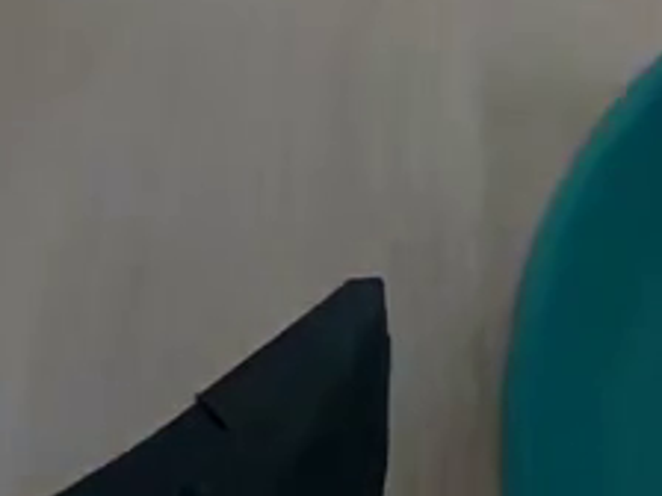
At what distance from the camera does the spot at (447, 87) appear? 20.9 cm
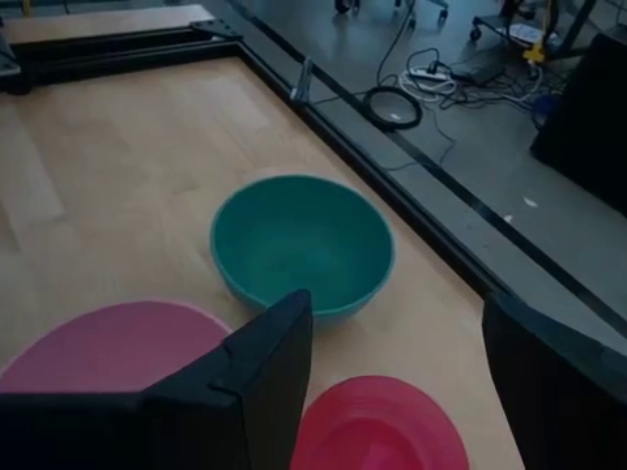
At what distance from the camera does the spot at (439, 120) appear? 208.7 cm
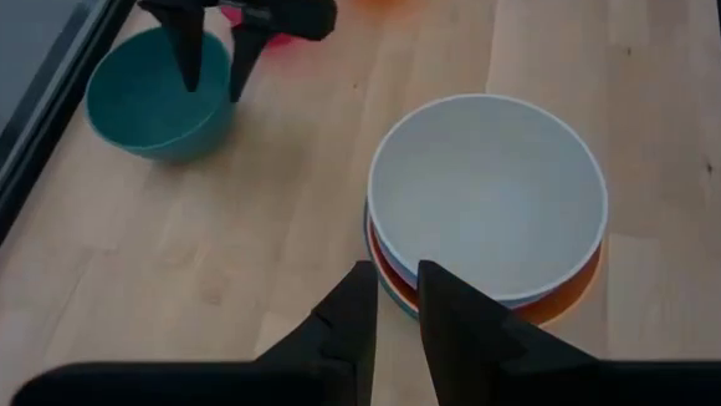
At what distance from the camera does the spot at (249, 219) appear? 41.2 cm
